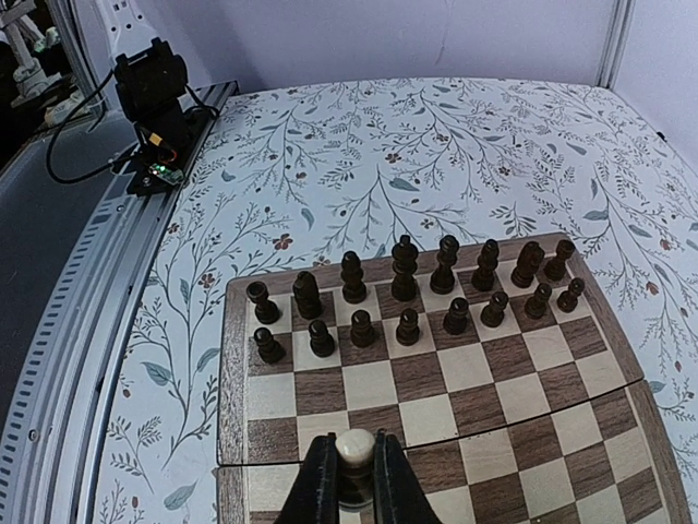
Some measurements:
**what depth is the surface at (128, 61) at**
12.9 inches

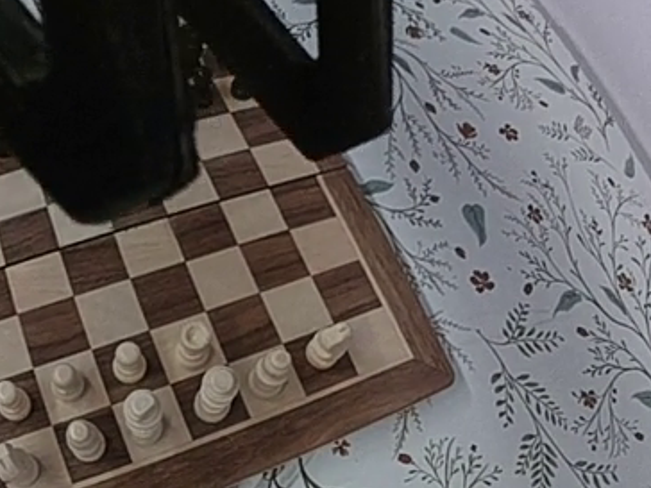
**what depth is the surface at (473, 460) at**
13.0 inches

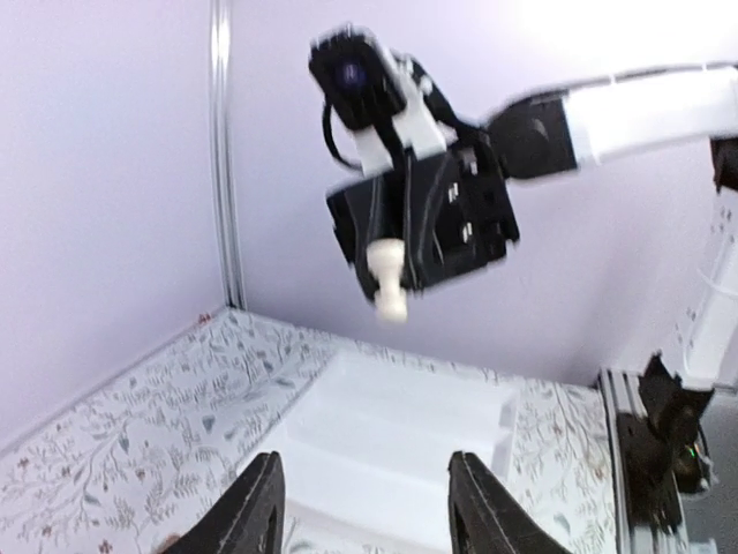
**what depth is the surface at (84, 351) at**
19.5 inches

